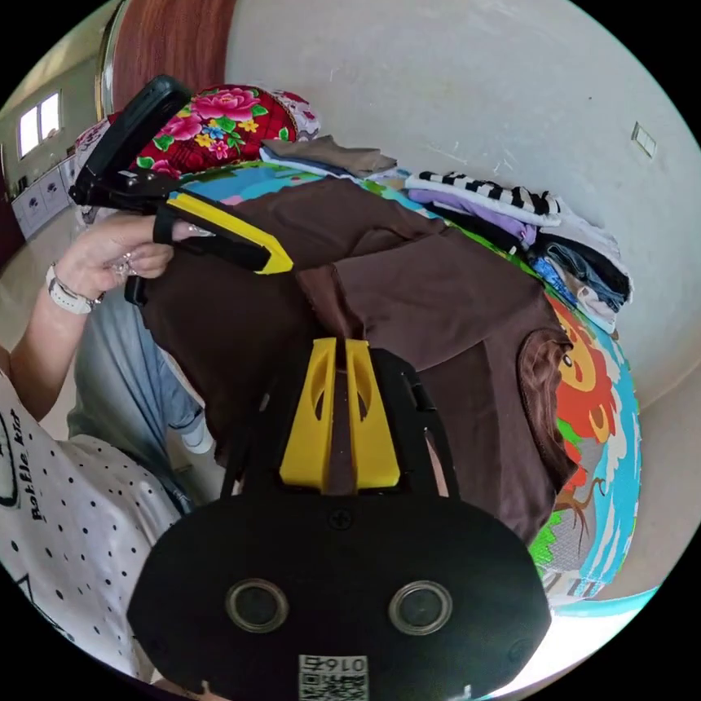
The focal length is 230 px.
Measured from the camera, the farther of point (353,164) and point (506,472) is point (353,164).
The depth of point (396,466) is 6.4 centimetres.
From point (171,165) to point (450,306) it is 79.4 centimetres.
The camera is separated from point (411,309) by 26.0 centimetres.
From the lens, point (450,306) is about 28.6 centimetres away.
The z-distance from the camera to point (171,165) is 38.6 centimetres.
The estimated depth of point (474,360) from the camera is 24.7 centimetres.
